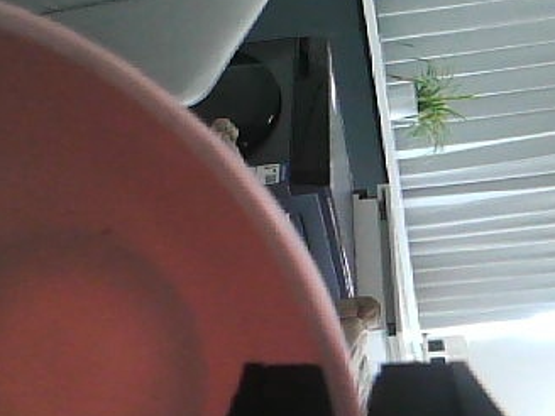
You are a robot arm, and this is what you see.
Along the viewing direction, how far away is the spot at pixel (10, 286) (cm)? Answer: Roughly 17.9 cm.
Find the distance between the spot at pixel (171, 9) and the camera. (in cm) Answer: I'd say 106.5 cm.
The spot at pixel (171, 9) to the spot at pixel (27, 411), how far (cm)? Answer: It comes to 93.3 cm.
